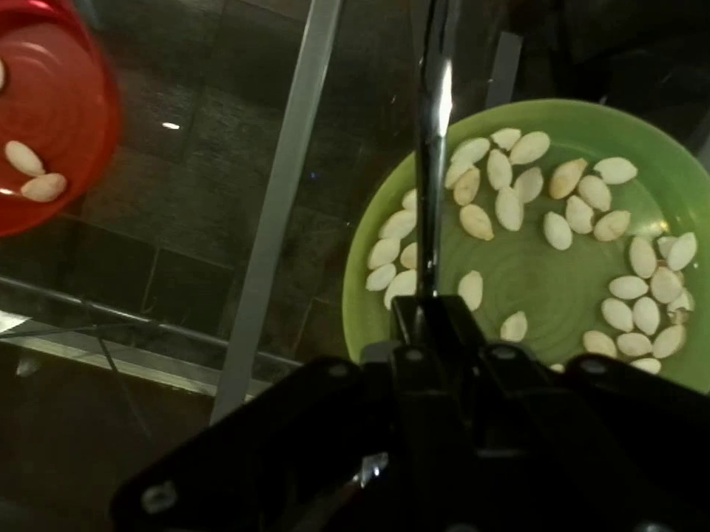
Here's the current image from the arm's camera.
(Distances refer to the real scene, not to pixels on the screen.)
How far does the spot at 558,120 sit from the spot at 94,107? 21.8 cm.
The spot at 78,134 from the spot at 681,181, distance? 28.4 cm.
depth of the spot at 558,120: 25.3 cm.
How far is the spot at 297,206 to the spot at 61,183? 11.7 cm.
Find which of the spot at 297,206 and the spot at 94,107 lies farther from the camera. The spot at 297,206.
